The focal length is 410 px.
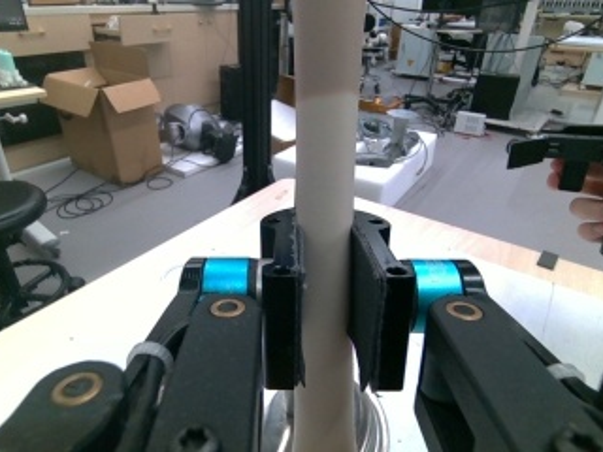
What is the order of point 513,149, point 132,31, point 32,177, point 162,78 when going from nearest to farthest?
point 513,149 < point 32,177 < point 132,31 < point 162,78

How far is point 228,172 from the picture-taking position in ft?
7.873

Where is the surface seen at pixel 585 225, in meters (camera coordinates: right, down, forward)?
(0.251, -0.001, 0.372)

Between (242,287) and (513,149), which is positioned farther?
(513,149)

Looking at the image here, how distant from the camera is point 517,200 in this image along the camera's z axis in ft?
7.348

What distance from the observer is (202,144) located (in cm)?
250.8

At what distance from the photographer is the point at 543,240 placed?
1.909m

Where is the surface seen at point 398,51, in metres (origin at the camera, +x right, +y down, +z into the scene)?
(1.096, -1.984, 4.693)

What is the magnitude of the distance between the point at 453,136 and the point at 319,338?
11.041ft

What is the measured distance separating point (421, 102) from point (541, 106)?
1.124m

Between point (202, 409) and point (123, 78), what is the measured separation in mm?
2444

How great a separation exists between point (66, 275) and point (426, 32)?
12.000 feet

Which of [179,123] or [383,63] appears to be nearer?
[179,123]

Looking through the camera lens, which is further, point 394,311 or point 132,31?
point 132,31

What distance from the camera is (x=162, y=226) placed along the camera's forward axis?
1.837 m

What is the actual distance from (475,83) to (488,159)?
85.4 centimetres

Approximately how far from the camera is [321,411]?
0.092m

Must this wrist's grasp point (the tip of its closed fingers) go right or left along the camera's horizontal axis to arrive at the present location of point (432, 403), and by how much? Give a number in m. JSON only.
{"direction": "right", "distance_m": 0.019}

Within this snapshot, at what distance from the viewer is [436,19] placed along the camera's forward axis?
3638 millimetres

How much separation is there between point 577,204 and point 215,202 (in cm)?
183.2

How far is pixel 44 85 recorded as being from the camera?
6.836ft

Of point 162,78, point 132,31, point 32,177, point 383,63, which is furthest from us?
point 383,63

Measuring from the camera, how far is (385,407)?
347mm

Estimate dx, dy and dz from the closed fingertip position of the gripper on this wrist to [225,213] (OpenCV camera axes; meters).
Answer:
(-0.126, -0.027, 0.530)

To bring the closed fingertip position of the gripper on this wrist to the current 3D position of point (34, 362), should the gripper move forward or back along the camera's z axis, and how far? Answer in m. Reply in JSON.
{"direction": "forward", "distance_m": 0.254}

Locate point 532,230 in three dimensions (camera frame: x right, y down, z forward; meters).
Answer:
(1.085, 0.022, 1.971)

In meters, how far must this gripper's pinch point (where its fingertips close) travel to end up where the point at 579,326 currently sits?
0.460
